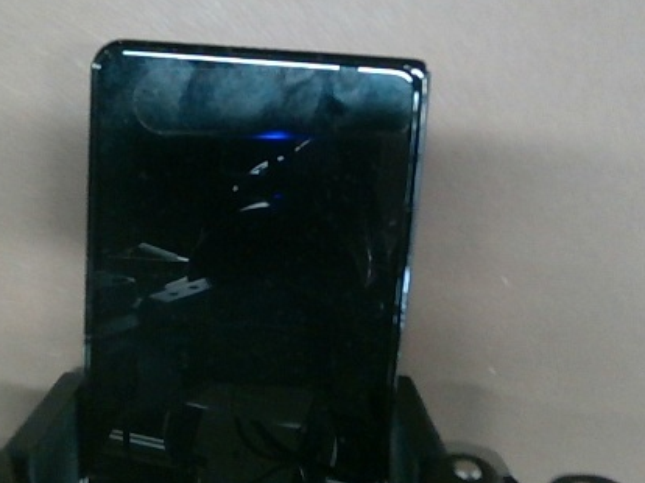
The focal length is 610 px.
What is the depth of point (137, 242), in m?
0.13
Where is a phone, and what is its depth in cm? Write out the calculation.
Position in the image: (254, 173)
Edges: (88, 294), (404, 305)
Size in pixels = √((404 - 88)² + (305 - 294)²) = 316 px
Actual size ≈ 6.9 cm
Distance from the camera = focal length × actual size / size in pixels = 610 × 6.9 / 316 = 13.3 cm
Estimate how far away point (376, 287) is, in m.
0.13
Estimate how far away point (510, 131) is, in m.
0.14
